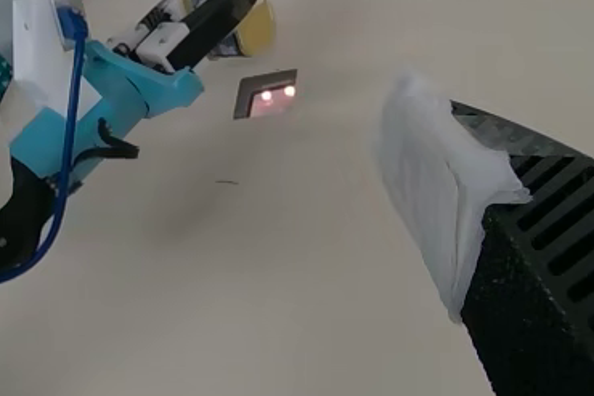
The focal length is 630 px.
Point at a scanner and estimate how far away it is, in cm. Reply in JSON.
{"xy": [265, 93], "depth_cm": 61.6}
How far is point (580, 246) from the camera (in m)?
0.07
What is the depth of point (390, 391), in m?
0.41
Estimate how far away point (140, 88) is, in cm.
40.4
